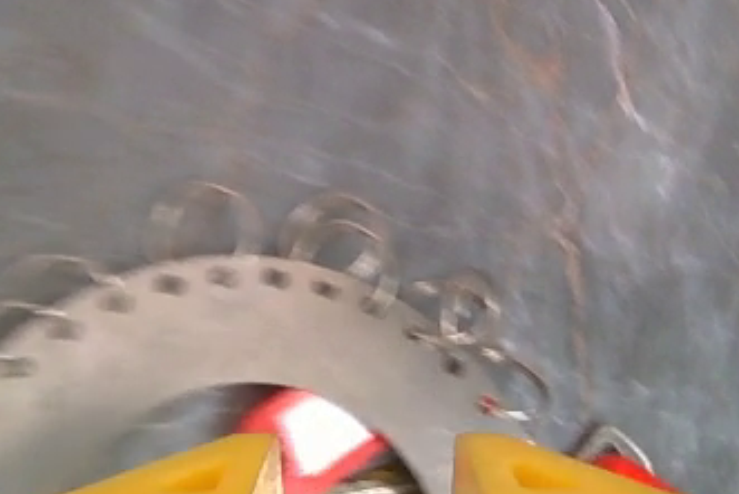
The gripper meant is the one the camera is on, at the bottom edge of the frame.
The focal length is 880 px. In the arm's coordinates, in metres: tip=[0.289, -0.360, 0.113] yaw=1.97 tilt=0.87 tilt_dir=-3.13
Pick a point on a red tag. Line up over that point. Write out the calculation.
Red tag: at (311, 434)
Where the gripper would land: (179, 466)
Error right in the picture: about 0.027 m
Error up in the picture: about 0.006 m
Picture right, in the arm's axes = (cos(yaw), sin(yaw)) = (cos(1.97), sin(1.97)) = (-0.389, 0.921)
Picture up, in the arm's axes = (-sin(yaw), cos(yaw)) = (-0.921, -0.389)
Move = error right * picture right + error up * picture up = 0.027 * (-0.389, 0.921) + 0.006 * (-0.921, -0.389) = (-0.016, 0.023) m
New position = tip + move = (0.289, -0.360) + (-0.016, 0.023) = (0.273, -0.337) m
Length of the move = sqrt((-0.016)^2 + 0.023^2) = 0.028 m
Lined up before the move (within 0.02 m)? 0.028 >= 0.02, so no
